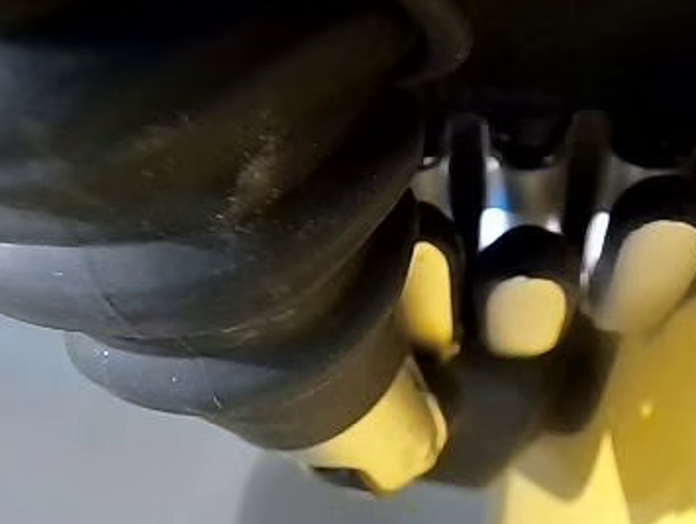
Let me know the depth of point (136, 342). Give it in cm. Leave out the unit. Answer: 7.1
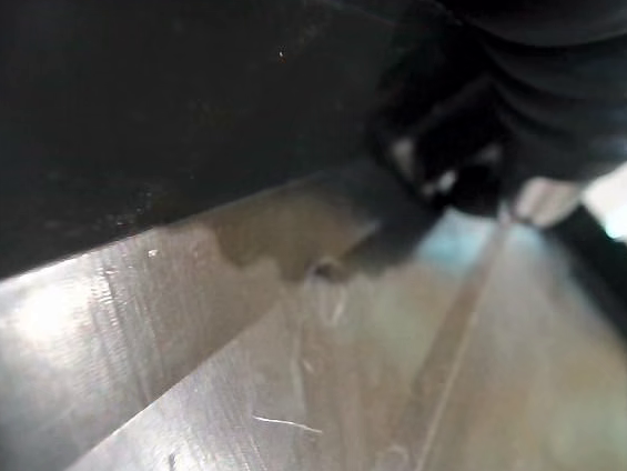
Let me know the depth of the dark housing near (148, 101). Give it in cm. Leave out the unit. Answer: 3.9
